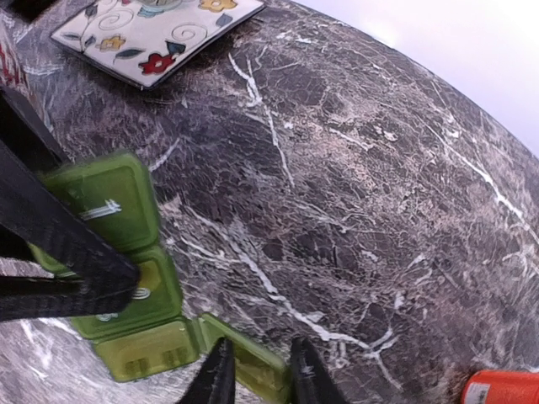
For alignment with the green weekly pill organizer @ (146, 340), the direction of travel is left.
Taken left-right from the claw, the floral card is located 0.138 m to the left.
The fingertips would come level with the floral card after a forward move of 0.262 m.
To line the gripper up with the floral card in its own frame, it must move 0.136 m up.
